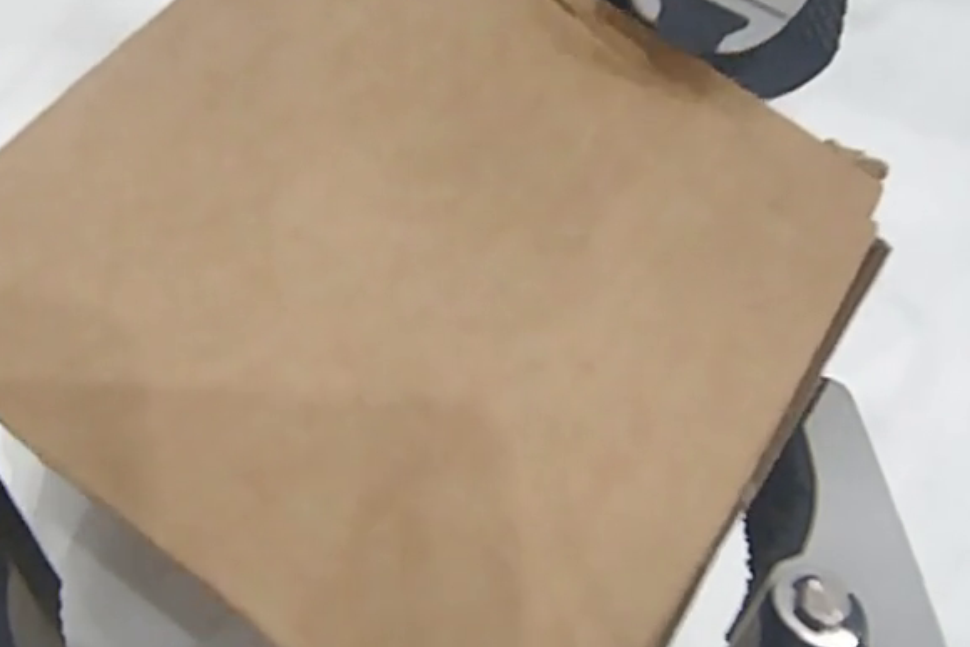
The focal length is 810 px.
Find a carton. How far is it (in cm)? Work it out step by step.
Location: (377, 355)
Edge pixels: (122, 43), (728, 525)
Apparent size = √((728 − 122)² + (525 − 43)²) = 774 px
Real size ≈ 8.7 cm
Distance = focal length × real size ÷ apparent size = 810 × 8.7 ÷ 774 = 9.1 cm
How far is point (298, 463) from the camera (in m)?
0.081
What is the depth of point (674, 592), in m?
0.085
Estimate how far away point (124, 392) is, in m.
0.080
